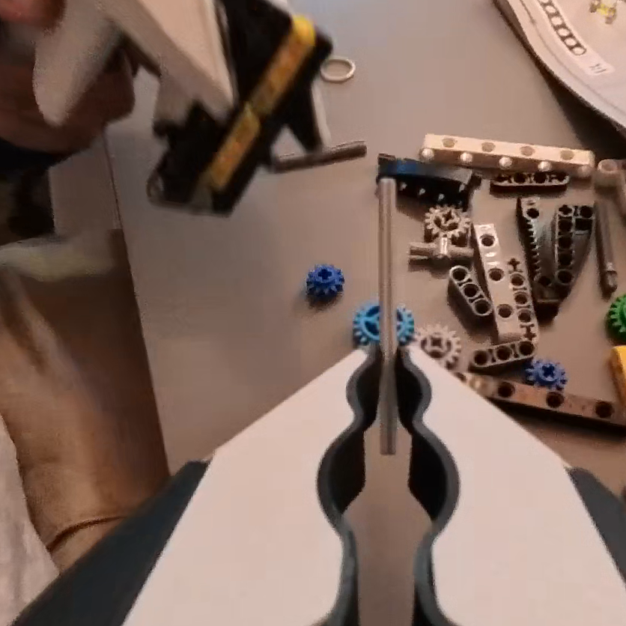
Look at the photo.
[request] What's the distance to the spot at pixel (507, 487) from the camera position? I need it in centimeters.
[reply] I'd estimate 8.4 centimeters.
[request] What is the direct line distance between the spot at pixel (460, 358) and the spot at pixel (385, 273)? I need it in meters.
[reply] My estimate is 0.063 meters.
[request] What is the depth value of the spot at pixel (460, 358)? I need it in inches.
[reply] I'd estimate 8.1 inches.
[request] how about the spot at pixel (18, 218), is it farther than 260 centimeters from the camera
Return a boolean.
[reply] false
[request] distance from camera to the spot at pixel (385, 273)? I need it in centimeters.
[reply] 16.0 centimeters, roughly.
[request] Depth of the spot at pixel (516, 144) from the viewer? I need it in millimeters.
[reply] The spot at pixel (516, 144) sits about 251 millimeters away.
